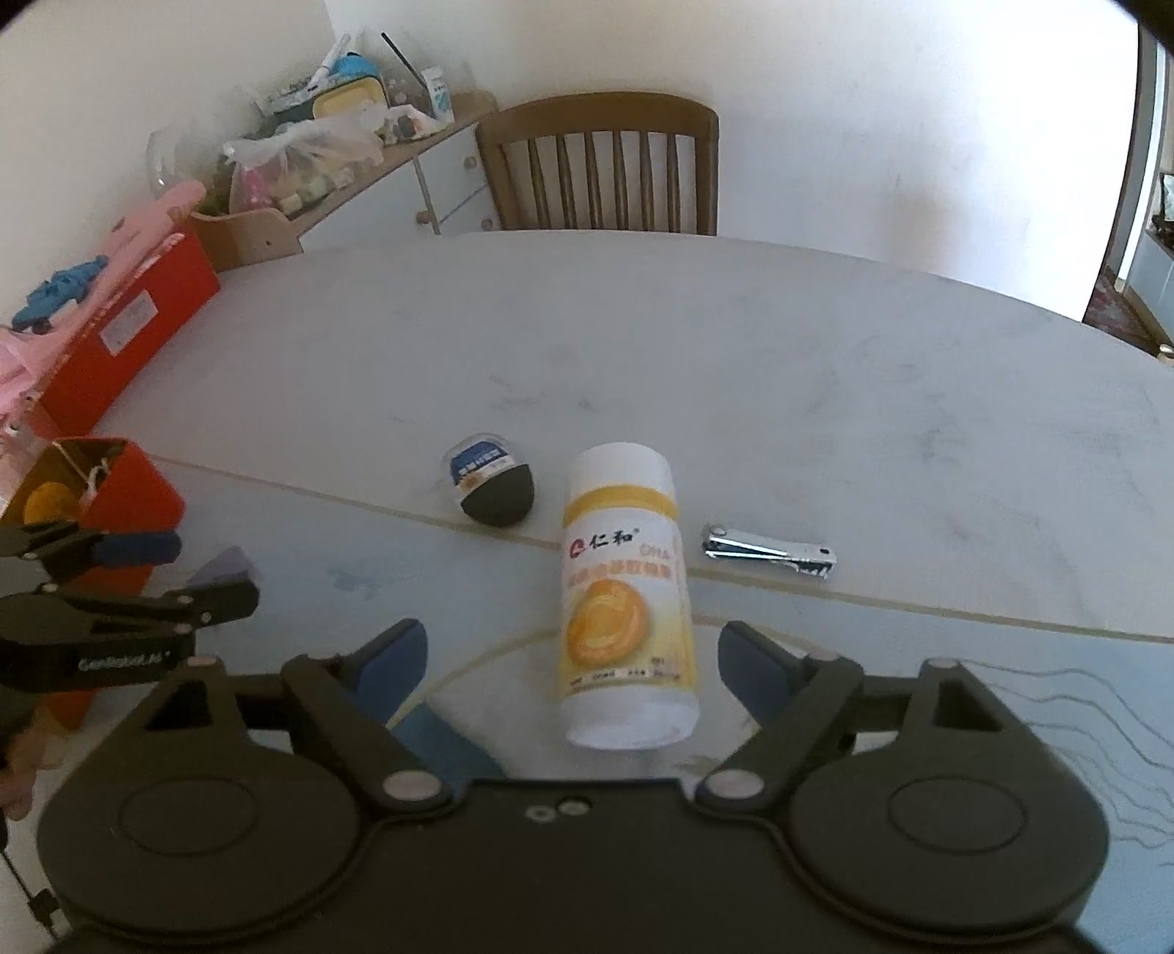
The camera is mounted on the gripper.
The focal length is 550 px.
Do you know how wide the bottle at <625, 671> is?
[a] 10 millimetres
[b] 20 millimetres
[c] 5 millimetres
[d] 41 millimetres
d
Let me know the depth of the red box at <173, 279>.
[a] 470 millimetres
[b] 306 millimetres
a
